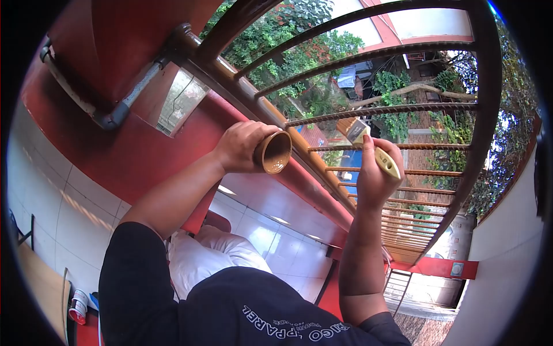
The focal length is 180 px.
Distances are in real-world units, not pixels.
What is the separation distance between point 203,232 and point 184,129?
82.8 cm

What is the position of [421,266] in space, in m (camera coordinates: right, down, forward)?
(2.442, 1.533, 1.967)

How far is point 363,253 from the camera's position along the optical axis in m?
0.27

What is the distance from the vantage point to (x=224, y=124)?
1.296 feet

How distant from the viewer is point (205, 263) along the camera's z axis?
1.593 ft

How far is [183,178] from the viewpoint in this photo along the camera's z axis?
0.945ft

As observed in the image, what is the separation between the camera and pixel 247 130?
0.33 m

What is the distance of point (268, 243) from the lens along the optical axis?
224.0 centimetres

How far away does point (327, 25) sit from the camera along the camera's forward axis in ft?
0.50

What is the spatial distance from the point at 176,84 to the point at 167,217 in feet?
18.06

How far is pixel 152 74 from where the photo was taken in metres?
0.23

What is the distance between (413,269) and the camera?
6.545 feet

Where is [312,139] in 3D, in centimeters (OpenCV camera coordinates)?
(142.1, -149.0, 694.5)

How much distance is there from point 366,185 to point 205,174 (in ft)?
0.93

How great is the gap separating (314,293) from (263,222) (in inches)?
79.18

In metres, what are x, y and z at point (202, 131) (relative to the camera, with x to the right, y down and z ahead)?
(-0.168, -0.100, 0.361)
